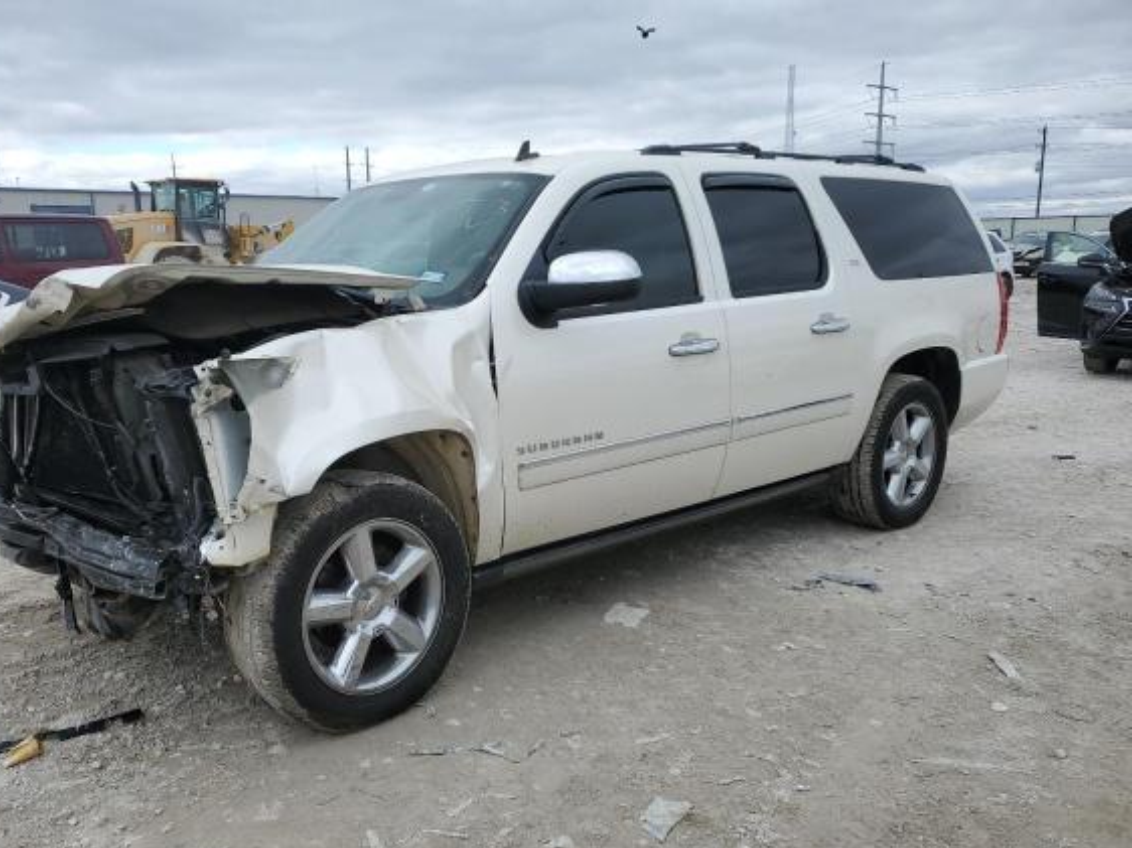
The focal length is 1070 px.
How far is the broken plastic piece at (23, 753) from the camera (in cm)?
339.0
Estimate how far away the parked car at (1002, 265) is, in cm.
618.8
